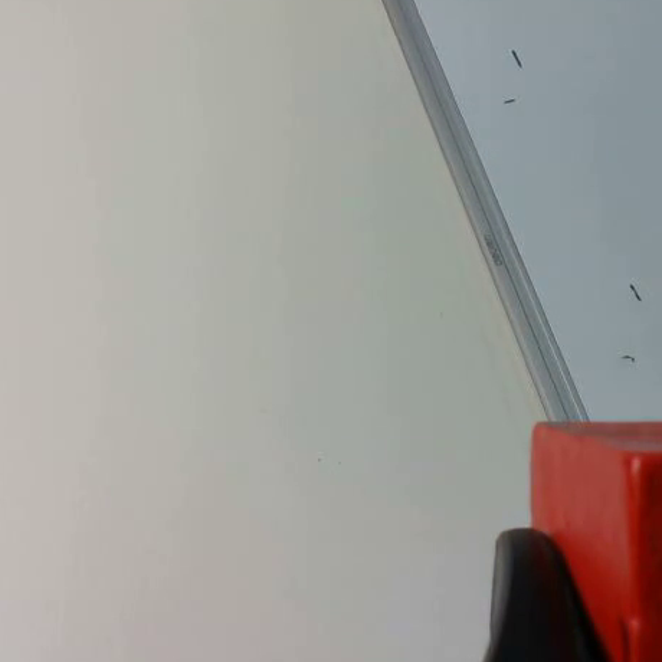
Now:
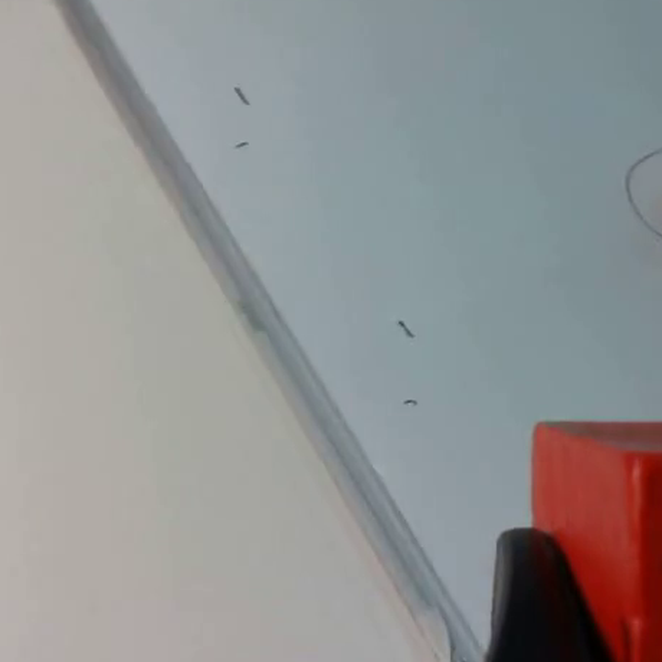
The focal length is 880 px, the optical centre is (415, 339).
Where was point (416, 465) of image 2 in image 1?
[625, 412]
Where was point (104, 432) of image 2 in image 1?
[350, 321]
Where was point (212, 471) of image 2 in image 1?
[436, 374]
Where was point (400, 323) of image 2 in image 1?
[631, 287]
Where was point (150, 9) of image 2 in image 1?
out of view
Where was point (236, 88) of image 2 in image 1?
[513, 52]
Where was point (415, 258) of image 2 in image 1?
[656, 227]
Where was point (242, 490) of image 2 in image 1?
[460, 396]
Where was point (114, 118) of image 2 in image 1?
[402, 59]
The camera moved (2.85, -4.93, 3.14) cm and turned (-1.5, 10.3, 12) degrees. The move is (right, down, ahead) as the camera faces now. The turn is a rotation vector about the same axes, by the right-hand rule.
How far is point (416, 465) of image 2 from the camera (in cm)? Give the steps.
In image 1: (625, 412)
Lens distortion: small
Corrected for the turn = (625, 412) rotated by (1.5, -10.3, -12) degrees = (472, 360)
Parallax in y = 360 - 465 = -105 px
Pixels from centre = 360 - 339 = 21 px
Depth = (focal length · move down - pixels from centre · move ahead) / parallax = (880 · (-4.93) - 21 · 3.14) / (-105) = (-4338.4 - 65.94) / (-105) = -4404.34 / (-105) = 41.9 cm
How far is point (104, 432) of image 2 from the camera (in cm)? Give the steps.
In image 1: (350, 321)
Lens distortion: small
Corrected for the turn = (350, 321) rotated by (1.5, -10.3, -12) degrees = (183, 328)
Parallax in y = 328 - 432 = -104 px
Pixels from centre = 328 - 339 = -11 px
Depth = (focal length · move down - pixels from centre · move ahead) / parallax = (880 · (-4.93) - (-11) · 3.14) / (-104) = (-4338.4 - (-34.54)) / (-104) = -4303.86 / (-104) = 41.4 cm
